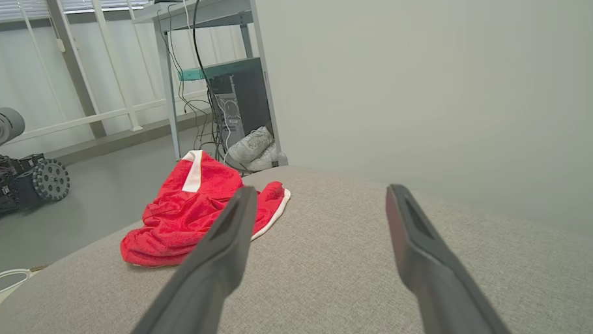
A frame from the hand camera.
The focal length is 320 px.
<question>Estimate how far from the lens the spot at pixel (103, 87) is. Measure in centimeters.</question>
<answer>227.4cm</answer>
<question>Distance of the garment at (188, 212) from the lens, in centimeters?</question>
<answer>37.8cm</answer>
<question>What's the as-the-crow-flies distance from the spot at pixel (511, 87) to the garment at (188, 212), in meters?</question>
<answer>0.546m</answer>
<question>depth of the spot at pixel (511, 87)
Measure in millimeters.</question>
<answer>523mm</answer>
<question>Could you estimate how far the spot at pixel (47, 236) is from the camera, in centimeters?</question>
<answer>140.4cm</answer>
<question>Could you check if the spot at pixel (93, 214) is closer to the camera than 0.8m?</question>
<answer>No</answer>
